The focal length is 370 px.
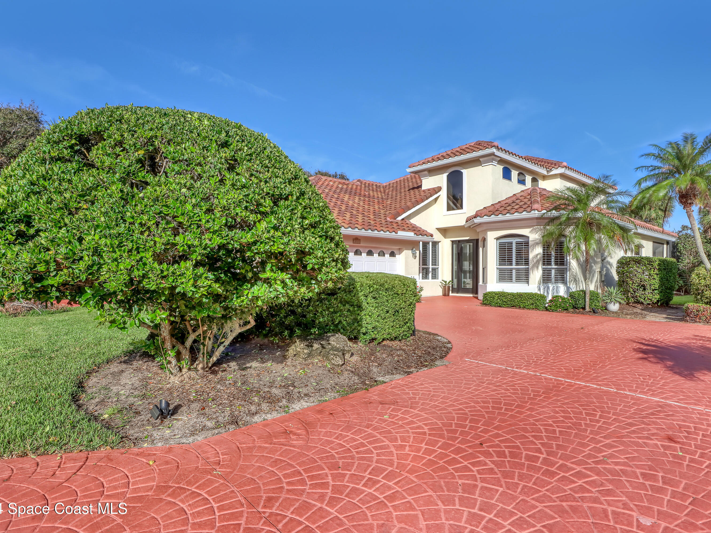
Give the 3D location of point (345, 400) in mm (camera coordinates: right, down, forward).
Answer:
(-127, 1771, 4931)

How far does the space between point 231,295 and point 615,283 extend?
17413mm

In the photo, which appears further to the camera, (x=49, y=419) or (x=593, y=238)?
(x=593, y=238)

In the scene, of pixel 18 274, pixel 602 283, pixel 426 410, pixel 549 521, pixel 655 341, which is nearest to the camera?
pixel 549 521

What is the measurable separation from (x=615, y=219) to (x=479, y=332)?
9108 millimetres

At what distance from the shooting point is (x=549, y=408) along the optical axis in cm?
457

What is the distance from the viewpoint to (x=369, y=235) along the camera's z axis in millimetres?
14560

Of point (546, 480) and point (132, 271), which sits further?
point (132, 271)

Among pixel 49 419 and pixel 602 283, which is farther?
pixel 602 283

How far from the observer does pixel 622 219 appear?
47.7 ft

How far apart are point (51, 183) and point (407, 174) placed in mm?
22829

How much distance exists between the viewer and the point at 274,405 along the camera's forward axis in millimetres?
4725

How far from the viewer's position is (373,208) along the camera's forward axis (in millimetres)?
17948

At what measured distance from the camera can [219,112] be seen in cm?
519

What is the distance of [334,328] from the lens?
708 centimetres

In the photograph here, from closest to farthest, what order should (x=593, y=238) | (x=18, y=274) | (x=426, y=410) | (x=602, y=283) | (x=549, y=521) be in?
(x=549, y=521)
(x=18, y=274)
(x=426, y=410)
(x=593, y=238)
(x=602, y=283)

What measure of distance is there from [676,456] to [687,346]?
6134 millimetres

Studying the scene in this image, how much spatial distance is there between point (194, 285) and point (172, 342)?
1.98 m

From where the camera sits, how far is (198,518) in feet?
8.55

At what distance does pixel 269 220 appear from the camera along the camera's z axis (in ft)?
13.9

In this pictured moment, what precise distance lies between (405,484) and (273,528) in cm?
107

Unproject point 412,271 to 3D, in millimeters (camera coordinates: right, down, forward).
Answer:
(2575, 233, 16767)

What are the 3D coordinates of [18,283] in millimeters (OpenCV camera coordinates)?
(-3234, 160, 3588)
